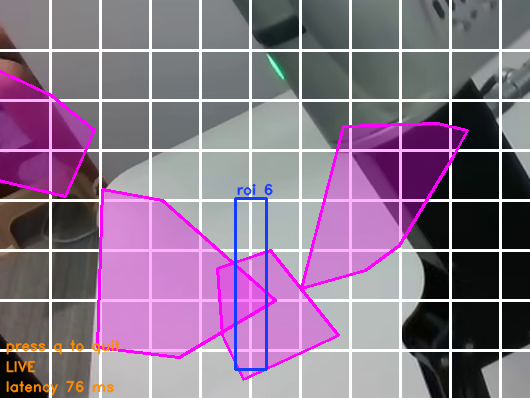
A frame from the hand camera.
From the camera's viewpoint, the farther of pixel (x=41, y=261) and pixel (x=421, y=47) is pixel (x=41, y=261).
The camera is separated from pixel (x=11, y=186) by 250.7 cm.
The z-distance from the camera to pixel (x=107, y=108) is 85.4 cm.
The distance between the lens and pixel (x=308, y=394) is 44.5 cm.
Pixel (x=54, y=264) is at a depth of 226.7 cm.
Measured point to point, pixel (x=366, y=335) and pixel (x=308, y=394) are 4.3 cm apart.
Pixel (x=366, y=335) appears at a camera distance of 46.0 cm.
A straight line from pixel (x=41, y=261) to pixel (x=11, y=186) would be 30.6 cm long.
